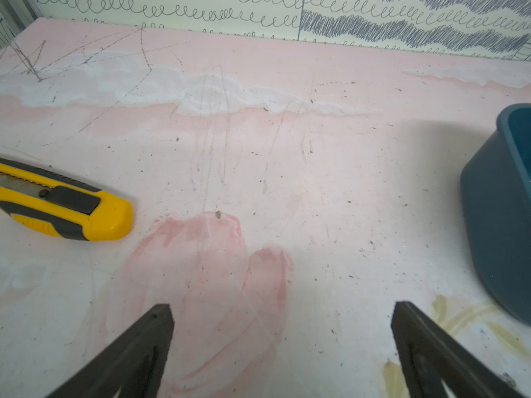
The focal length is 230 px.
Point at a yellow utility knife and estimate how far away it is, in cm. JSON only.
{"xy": [64, 208], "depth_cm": 14.9}
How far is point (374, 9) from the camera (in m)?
0.350
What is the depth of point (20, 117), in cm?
21.7
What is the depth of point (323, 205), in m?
0.197
